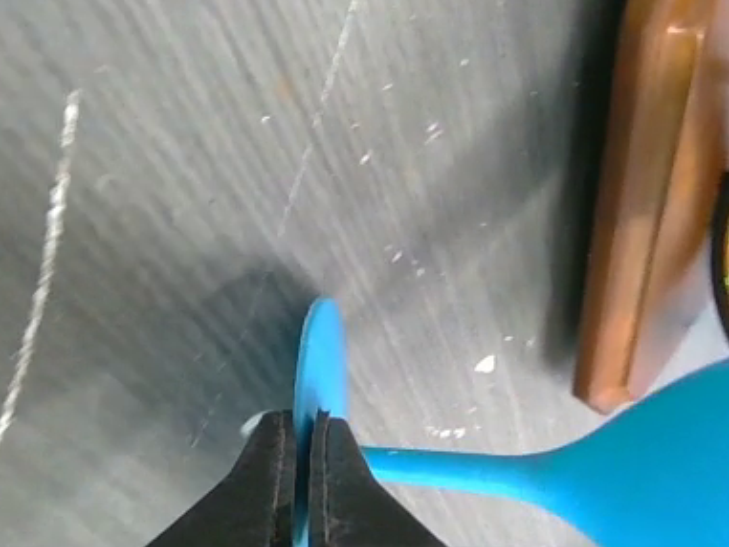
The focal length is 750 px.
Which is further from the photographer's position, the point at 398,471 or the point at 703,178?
the point at 703,178

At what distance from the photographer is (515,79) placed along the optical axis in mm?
209

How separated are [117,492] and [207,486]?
28 millimetres

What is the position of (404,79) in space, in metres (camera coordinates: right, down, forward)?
(0.009, -0.044, 0.177)

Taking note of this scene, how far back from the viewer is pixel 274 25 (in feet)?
0.474

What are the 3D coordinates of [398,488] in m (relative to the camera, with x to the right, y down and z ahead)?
(0.012, 0.077, 0.265)

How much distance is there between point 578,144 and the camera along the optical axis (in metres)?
0.250

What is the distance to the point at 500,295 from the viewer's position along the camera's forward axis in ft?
0.842

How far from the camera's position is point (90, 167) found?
0.421ft

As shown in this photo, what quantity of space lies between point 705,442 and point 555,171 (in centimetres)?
11.6

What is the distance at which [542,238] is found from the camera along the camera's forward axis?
26.1 centimetres

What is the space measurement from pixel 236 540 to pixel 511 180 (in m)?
0.169

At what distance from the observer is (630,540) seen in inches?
6.07

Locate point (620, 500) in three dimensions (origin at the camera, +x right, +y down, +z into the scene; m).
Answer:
(0.053, 0.047, 0.156)

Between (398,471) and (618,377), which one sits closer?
(398,471)

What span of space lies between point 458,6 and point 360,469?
0.116 m

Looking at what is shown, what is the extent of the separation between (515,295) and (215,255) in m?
0.137

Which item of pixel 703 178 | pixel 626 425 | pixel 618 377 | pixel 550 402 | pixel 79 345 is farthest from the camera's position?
pixel 550 402

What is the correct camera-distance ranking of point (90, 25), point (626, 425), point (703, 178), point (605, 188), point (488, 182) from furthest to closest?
point (703, 178), point (605, 188), point (488, 182), point (626, 425), point (90, 25)

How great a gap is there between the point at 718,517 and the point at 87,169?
134 mm

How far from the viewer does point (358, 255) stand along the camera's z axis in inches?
7.56

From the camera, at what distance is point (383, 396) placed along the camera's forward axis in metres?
0.230
